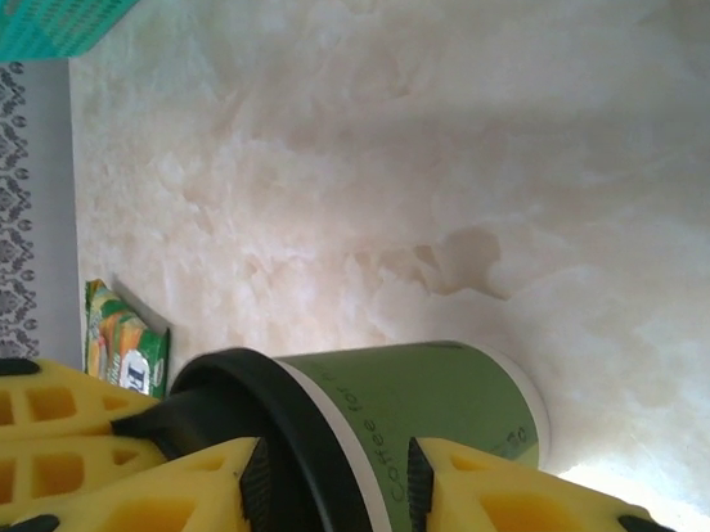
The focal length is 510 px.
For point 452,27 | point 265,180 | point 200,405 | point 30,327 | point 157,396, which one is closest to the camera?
point 200,405

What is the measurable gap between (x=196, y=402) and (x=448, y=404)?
6.8 cm

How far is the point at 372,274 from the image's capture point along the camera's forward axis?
0.235m

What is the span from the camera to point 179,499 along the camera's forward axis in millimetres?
68

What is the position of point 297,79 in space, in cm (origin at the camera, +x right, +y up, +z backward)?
(-3.0, 9.8, -26.5)

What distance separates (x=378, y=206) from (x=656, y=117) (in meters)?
0.113

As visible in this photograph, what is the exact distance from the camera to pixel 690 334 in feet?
0.483

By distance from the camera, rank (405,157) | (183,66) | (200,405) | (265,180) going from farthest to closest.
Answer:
(183,66) → (265,180) → (405,157) → (200,405)

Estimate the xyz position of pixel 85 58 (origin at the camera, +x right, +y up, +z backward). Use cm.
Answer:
(-27.6, 21.3, -50.5)

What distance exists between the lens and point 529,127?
0.177m

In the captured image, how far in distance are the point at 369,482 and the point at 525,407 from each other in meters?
0.083

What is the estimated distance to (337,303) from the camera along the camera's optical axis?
25.4cm

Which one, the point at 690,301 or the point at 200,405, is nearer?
the point at 200,405

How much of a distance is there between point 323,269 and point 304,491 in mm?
168

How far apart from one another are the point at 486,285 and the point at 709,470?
0.283 ft

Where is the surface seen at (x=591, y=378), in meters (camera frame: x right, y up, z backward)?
(0.077, -0.037, -0.168)

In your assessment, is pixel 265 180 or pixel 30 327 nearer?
pixel 265 180

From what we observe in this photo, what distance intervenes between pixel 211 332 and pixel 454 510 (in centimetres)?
30.5

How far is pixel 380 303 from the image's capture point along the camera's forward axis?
23.3 centimetres

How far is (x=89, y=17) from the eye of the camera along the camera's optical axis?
40.4cm

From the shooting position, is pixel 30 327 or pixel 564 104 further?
pixel 30 327

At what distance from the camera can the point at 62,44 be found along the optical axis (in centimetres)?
45.1

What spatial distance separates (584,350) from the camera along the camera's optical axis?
6.64 inches
